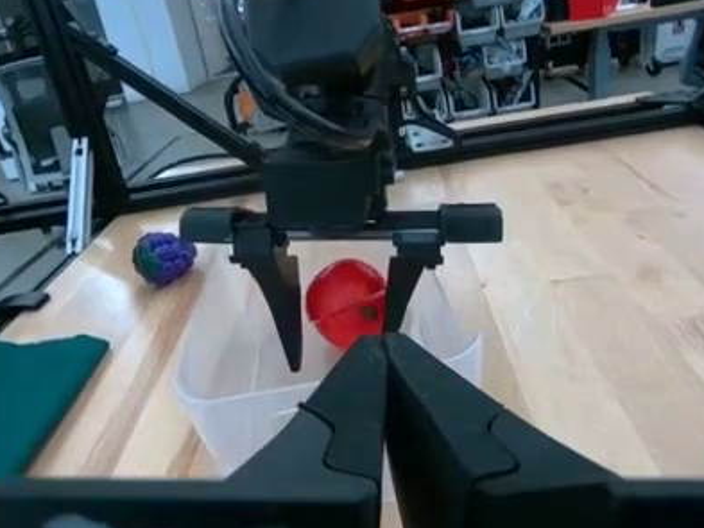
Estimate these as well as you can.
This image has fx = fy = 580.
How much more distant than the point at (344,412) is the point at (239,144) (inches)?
24.9 in.

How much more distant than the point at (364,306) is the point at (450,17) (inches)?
65.3 in.

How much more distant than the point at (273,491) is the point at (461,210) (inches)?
11.4 in.

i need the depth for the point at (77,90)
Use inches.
26.3 in.

